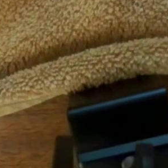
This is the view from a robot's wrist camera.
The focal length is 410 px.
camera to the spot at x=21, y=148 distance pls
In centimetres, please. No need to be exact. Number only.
25

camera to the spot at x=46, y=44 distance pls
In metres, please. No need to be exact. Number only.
0.23

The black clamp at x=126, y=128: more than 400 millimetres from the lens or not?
no

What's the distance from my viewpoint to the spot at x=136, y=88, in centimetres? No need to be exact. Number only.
20

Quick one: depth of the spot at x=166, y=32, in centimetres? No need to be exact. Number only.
23

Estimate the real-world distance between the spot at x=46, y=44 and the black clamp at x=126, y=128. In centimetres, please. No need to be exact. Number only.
7

